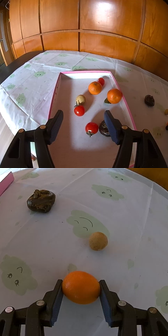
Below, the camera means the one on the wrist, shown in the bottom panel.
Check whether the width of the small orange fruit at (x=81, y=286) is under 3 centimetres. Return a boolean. False
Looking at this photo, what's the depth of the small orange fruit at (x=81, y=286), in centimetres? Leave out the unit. 9.9
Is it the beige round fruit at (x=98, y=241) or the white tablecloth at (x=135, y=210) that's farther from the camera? white tablecloth
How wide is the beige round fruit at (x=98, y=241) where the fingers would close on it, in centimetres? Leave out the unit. 2.4
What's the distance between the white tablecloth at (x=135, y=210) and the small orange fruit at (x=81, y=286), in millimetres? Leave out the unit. 167
